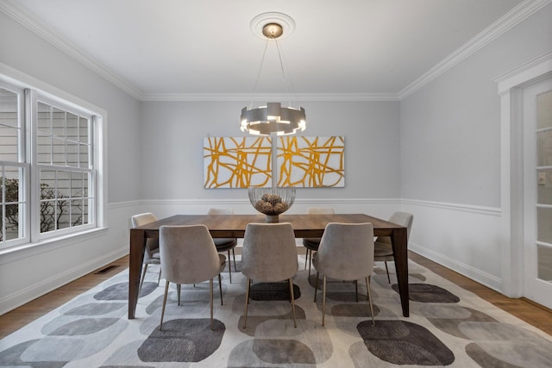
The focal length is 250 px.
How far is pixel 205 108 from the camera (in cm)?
439

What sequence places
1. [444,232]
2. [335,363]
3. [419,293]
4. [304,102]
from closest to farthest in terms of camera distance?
[335,363] < [419,293] < [444,232] < [304,102]

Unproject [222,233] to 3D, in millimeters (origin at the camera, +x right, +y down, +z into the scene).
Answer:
(-437, 406, 2041)

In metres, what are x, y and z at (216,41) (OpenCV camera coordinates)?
(-0.64, -1.54, 2.73)

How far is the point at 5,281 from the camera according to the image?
213 cm

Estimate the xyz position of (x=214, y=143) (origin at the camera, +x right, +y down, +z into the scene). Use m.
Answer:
(-1.06, -0.70, 4.32)

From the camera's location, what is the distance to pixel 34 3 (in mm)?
2145

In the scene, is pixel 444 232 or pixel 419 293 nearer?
pixel 419 293

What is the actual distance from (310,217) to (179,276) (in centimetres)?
144

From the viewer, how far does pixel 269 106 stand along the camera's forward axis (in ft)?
7.00

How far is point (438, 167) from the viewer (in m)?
3.45

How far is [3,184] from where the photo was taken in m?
2.23

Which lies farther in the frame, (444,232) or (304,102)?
(304,102)

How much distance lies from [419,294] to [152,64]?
406 centimetres

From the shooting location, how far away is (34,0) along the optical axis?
211cm

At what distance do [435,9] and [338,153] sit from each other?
93.8 inches

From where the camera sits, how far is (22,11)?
87.4 inches

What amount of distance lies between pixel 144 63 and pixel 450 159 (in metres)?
4.12

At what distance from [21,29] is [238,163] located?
2.84 metres

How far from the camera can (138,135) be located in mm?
4316

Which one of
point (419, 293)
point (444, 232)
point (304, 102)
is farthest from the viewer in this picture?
point (304, 102)

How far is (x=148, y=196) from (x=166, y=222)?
2.26 meters

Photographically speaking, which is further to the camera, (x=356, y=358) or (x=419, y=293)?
(x=419, y=293)
